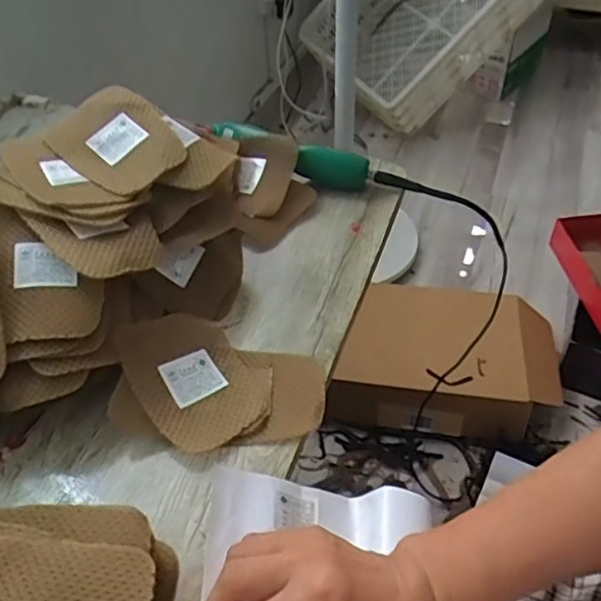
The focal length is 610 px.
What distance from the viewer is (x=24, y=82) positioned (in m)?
1.587

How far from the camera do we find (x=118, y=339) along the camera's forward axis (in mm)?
479

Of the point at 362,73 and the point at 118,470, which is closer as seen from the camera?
the point at 118,470

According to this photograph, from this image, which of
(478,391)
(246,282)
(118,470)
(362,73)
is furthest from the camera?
(362,73)

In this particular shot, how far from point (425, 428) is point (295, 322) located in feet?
1.942

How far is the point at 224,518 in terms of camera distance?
1.298ft

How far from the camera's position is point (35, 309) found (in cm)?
45.4

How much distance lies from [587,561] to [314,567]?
0.155m

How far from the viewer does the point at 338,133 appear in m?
1.330

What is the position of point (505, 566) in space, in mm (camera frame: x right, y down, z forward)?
(114, 149, 338)

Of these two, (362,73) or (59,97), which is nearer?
(59,97)

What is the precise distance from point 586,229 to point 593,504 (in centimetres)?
97.8

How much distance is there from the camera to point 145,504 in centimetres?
44.2

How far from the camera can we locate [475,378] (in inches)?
41.18

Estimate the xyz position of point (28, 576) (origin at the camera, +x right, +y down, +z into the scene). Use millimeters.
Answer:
(-161, 164, 359)

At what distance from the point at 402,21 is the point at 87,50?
0.990m

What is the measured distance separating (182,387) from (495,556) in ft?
0.876

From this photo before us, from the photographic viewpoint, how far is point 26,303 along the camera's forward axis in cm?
45.5

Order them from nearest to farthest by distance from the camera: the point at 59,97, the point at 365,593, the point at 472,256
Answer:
1. the point at 365,593
2. the point at 472,256
3. the point at 59,97

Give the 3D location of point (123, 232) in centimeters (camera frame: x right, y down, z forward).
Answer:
(-15.1, -5.8, 51.4)

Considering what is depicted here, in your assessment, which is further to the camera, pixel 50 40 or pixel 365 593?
pixel 50 40

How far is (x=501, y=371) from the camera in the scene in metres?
1.053

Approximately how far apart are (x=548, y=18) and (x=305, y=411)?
6.219ft
